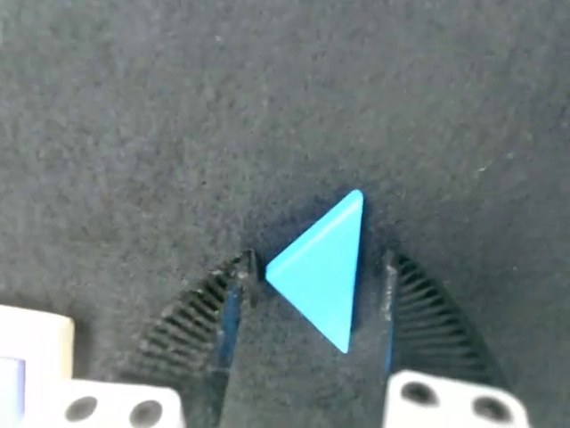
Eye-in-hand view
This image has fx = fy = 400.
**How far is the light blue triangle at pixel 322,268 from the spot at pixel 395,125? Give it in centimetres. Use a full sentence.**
The light blue triangle at pixel 322,268 and the spot at pixel 395,125 are 4.3 cm apart.

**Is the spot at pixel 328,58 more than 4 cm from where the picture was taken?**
Yes.

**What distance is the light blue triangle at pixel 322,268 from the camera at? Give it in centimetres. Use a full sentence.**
From the lens, the light blue triangle at pixel 322,268 is about 11.3 cm away.

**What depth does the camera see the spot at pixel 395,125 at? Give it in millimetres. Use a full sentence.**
From where the picture was taken, the spot at pixel 395,125 is about 104 mm away.

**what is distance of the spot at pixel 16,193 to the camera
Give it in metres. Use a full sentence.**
The spot at pixel 16,193 lies at roughly 0.106 m from the camera.

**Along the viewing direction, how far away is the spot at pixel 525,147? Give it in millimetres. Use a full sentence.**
The camera is separated from the spot at pixel 525,147 by 108 mm.

